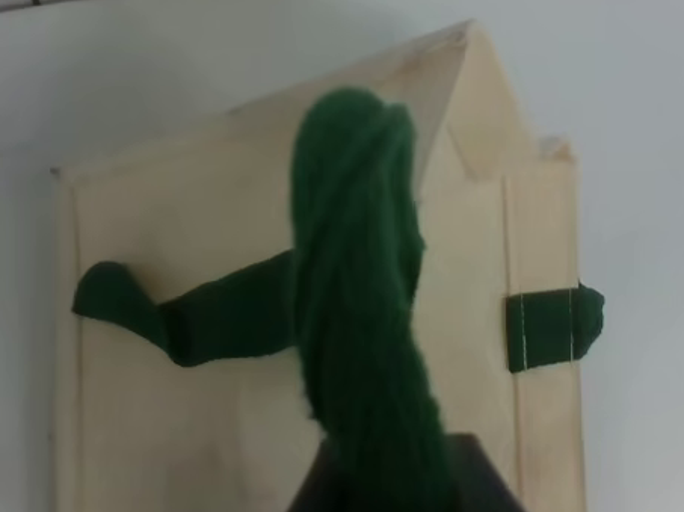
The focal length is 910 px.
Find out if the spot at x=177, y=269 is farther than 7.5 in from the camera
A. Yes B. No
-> A
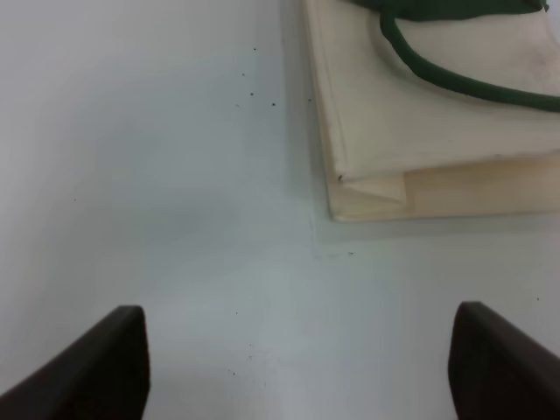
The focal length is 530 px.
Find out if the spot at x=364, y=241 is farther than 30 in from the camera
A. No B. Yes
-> A
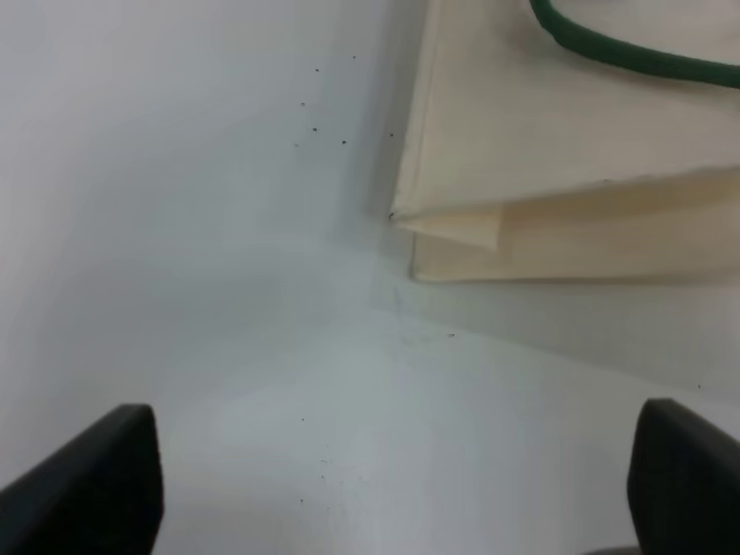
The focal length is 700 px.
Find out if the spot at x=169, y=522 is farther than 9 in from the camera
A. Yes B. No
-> B
